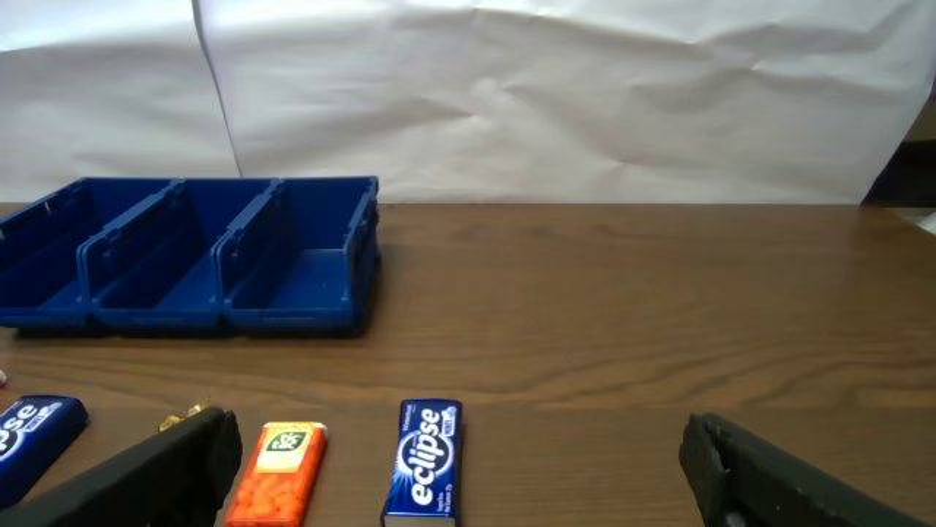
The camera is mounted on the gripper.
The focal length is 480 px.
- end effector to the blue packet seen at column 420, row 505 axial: 8.0 centimeters.
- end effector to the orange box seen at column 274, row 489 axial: 9.3 centimeters.
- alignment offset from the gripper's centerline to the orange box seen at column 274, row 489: Left by 10.4 centimeters, down by 15.1 centimeters.
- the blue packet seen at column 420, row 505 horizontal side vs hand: Left.
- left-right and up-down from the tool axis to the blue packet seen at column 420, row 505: Left by 2.4 centimeters, down by 14.4 centimeters.
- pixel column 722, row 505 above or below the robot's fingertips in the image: Below.
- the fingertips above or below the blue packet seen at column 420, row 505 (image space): Above.
